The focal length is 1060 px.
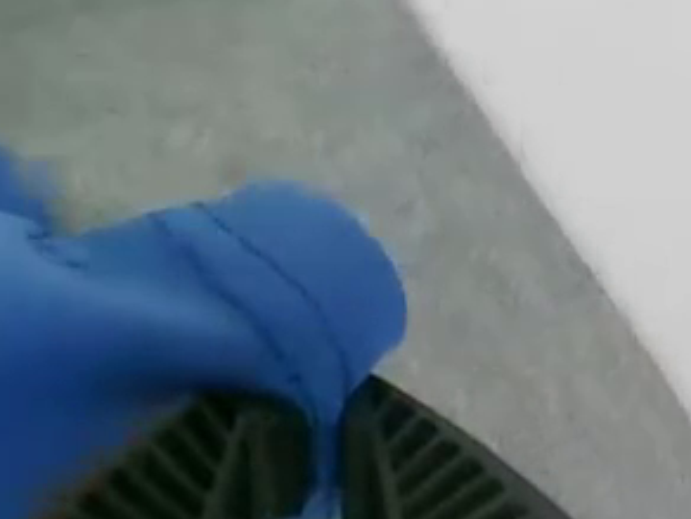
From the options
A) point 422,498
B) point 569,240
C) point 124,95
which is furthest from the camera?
point 569,240

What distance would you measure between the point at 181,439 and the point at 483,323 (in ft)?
1.390

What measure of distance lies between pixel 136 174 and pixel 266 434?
306mm

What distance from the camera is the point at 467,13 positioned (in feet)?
1.710

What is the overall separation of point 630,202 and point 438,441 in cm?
45.6

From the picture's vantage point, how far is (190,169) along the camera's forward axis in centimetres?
42.8

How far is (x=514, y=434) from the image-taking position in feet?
1.741

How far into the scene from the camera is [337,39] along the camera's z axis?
1.606 ft

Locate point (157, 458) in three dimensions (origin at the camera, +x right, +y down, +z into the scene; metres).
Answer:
(-0.019, 0.020, 0.109)

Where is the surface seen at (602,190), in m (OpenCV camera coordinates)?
(0.134, -0.036, 0.550)

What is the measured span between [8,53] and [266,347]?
0.959 feet

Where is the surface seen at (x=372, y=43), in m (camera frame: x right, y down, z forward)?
(0.013, -0.103, 0.505)

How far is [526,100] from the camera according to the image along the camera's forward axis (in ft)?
1.766

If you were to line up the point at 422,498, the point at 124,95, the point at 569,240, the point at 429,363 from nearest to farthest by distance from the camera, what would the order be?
the point at 422,498 → the point at 124,95 → the point at 429,363 → the point at 569,240

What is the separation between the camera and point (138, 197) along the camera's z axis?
0.411 m

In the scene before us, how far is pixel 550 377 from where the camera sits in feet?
1.817

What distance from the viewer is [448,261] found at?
1.698 feet

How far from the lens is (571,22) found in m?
0.496

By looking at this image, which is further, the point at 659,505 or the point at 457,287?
the point at 659,505

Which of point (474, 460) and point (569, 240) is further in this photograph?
point (569, 240)

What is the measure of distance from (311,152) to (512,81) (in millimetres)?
127

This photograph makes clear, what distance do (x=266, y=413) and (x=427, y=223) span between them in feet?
1.298
